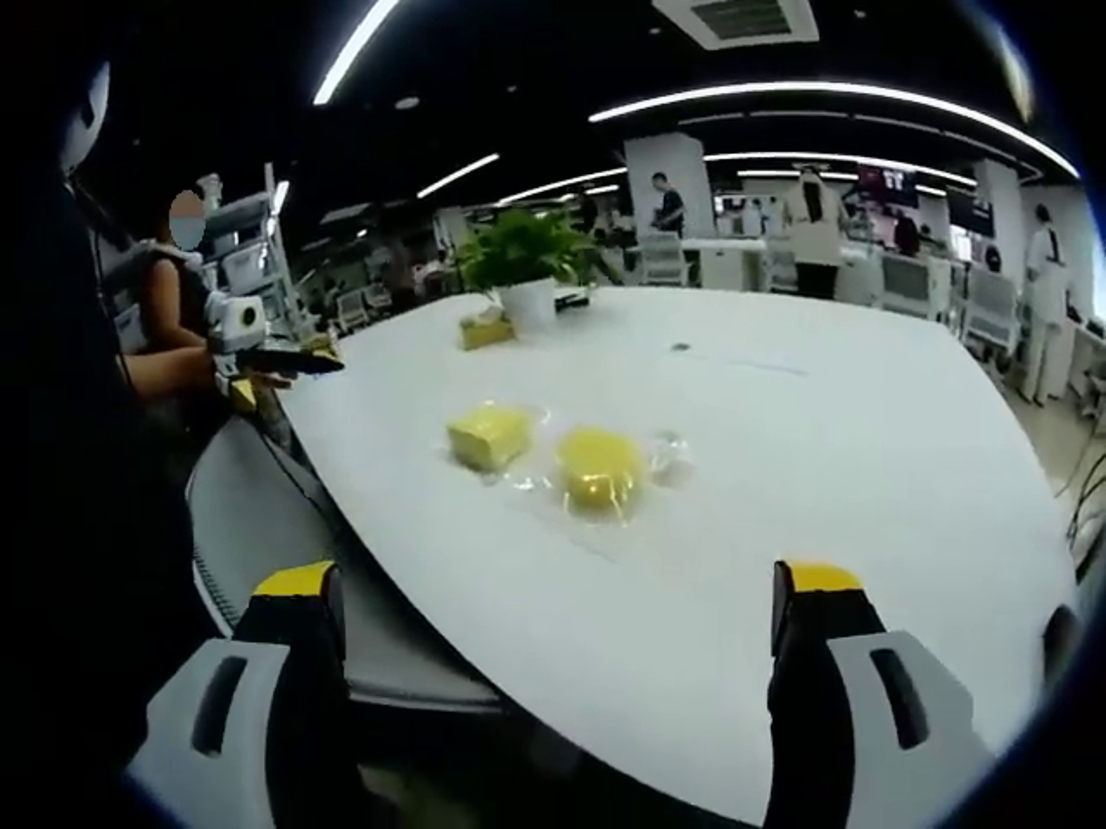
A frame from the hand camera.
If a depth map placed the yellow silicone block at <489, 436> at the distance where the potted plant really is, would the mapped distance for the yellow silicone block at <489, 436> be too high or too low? too high
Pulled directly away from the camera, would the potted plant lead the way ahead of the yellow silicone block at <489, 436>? yes
